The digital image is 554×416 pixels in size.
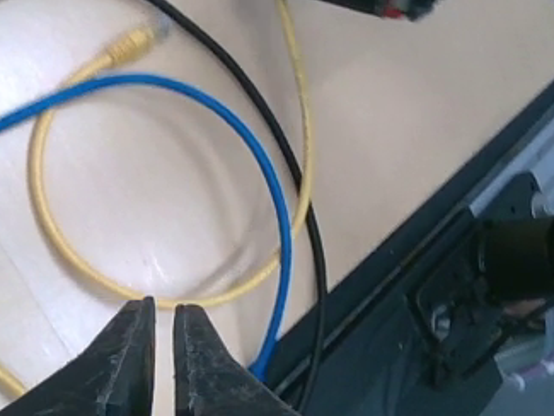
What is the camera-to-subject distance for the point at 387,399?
0.45 meters

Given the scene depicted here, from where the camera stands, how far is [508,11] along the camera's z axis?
2.072 feet

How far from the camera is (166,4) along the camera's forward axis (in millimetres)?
373

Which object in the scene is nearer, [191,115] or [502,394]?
[191,115]

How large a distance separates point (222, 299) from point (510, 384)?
0.29 m

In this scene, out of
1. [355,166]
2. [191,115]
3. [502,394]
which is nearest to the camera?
[191,115]

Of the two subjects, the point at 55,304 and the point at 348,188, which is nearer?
the point at 55,304

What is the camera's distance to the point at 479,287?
51.9 centimetres

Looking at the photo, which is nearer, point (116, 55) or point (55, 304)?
point (55, 304)

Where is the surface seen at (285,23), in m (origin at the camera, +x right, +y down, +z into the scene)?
(0.004, -0.118, 0.438)

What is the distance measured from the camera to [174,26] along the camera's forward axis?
383 millimetres

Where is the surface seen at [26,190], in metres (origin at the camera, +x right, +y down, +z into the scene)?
(-0.121, -0.009, 0.311)

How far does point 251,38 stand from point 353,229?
142 millimetres

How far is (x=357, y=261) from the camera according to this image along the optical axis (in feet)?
1.49

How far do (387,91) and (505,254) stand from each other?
0.479 feet

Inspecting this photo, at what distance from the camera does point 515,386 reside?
0.55 metres

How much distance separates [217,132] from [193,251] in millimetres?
73

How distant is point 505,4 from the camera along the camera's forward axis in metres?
0.63

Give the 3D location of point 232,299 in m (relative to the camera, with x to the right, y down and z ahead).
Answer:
(-0.026, 0.053, 0.384)

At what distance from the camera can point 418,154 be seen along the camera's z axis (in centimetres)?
51.6

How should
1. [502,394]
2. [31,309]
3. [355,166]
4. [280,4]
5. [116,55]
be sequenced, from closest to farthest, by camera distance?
1. [31,309]
2. [116,55]
3. [280,4]
4. [355,166]
5. [502,394]

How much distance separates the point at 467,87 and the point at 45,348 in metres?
0.41

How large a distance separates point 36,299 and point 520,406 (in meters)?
0.41
